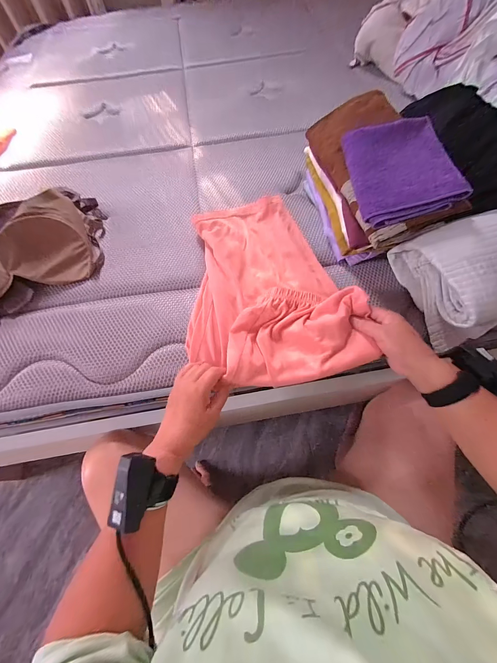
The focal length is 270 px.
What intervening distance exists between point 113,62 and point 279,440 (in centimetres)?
134.5

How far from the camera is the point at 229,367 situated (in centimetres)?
37.0

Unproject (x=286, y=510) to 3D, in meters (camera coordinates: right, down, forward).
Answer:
(0.050, 0.233, 0.348)

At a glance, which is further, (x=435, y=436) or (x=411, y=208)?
(x=435, y=436)

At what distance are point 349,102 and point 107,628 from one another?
75.9 cm

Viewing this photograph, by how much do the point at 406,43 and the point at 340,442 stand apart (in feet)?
3.381

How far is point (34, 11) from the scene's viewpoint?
1060 millimetres

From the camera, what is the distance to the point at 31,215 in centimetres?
46.4

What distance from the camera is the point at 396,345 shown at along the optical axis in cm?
35.6

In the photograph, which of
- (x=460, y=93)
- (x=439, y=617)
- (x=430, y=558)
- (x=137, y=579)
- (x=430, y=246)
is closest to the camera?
(x=439, y=617)

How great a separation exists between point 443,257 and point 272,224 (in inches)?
11.54

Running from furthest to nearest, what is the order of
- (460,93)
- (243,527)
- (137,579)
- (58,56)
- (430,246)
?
(58,56)
(460,93)
(430,246)
(243,527)
(137,579)

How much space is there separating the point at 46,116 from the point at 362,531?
1.153 m

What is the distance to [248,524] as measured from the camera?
13.99 inches

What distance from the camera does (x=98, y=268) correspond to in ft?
1.666

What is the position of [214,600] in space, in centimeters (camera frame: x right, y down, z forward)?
(-3.0, 24.0, 23.9)

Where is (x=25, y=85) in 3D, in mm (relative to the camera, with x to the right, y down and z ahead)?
(-693, -765, 833)

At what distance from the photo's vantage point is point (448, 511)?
374 mm

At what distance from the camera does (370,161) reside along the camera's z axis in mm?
403

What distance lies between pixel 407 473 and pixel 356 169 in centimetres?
47.2

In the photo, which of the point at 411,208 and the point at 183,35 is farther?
the point at 183,35

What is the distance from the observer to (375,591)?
0.729 feet
